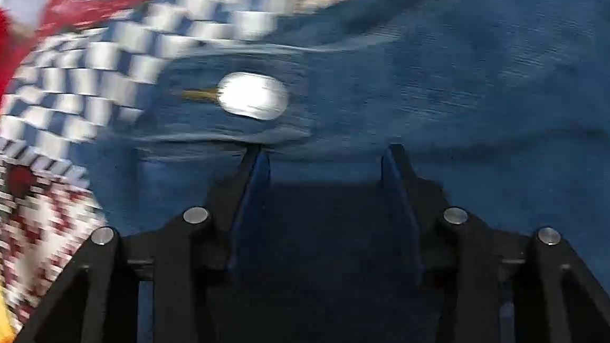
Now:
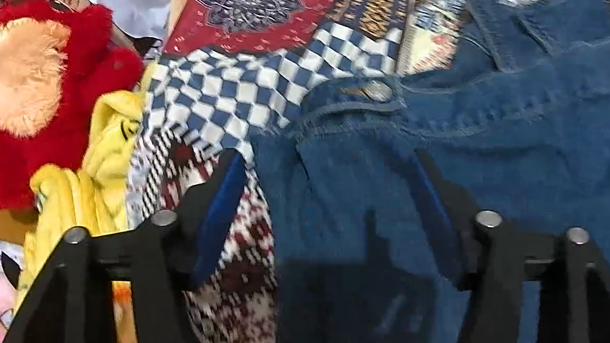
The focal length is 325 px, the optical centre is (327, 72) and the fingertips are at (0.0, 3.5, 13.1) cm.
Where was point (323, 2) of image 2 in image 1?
out of view
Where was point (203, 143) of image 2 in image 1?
[44, 160]
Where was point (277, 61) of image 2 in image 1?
[117, 28]
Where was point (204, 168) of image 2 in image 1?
[51, 194]
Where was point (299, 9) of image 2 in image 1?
out of view
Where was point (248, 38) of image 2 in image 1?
[113, 5]
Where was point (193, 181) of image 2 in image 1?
[43, 212]
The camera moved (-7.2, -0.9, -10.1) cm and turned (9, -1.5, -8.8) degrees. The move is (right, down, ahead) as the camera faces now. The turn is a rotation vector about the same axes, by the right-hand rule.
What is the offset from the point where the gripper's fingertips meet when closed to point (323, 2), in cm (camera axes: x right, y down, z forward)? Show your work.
Same point in image 1: out of view, so can't triangulate
Depth ≈ 36.6 cm
Right of the camera = (x - centre x) × depth / focal length = (323 - 327) × 36.6 / 325 = -0.5 cm
Down from the camera = (y - centre y) × depth / focal length = (2 - 72) × 36.6 / 325 = -7.9 cm
From the fingertips = (right, down, depth) - fingertips = (-0.5, -7.9, 36.6) - (0.0, 3.5, 13.1) = (-0.5, -11.4, 23.5) cm
Would the fingertips close on that exact spot? no
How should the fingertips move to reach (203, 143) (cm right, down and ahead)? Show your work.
Same point in image 1: (44, 160)
Lens distortion: too large to triangulate
Depth ≈ 22.4 cm
Right of the camera ≈ -9.2 cm
Down from the camera ≈ 5.3 cm
From the fingertips = (right, down, depth) - fingertips = (-9.2, 5.3, 22.4) - (0.0, 3.5, 13.1) = (-9.2, 1.8, 9.3) cm
Would the fingertips close on that exact spot? no
